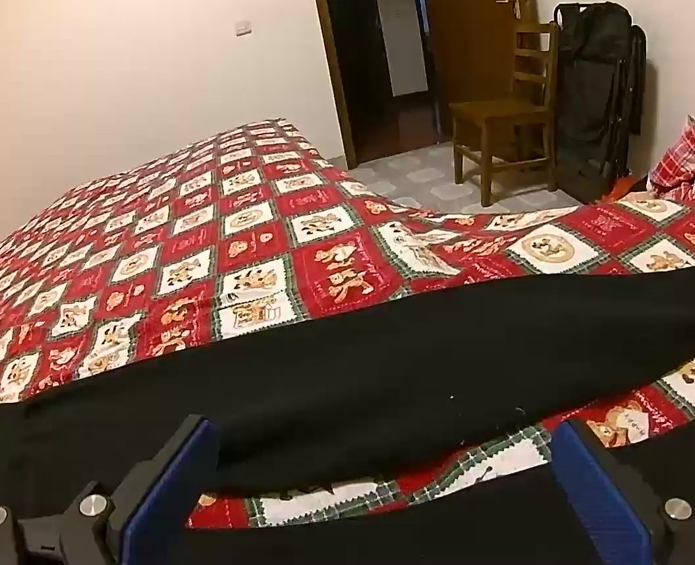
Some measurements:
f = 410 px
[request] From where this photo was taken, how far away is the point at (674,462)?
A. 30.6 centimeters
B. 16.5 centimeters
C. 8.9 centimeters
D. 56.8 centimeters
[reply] B. 16.5 centimeters
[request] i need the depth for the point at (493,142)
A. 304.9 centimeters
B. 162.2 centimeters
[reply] B. 162.2 centimeters
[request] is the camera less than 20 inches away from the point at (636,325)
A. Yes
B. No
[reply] A. Yes
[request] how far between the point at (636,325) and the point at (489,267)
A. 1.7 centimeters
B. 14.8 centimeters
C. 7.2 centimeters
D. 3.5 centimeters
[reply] B. 14.8 centimeters
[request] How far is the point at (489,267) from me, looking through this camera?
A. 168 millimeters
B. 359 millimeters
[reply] B. 359 millimeters
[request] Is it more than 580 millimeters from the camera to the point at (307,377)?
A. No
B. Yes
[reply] A. No
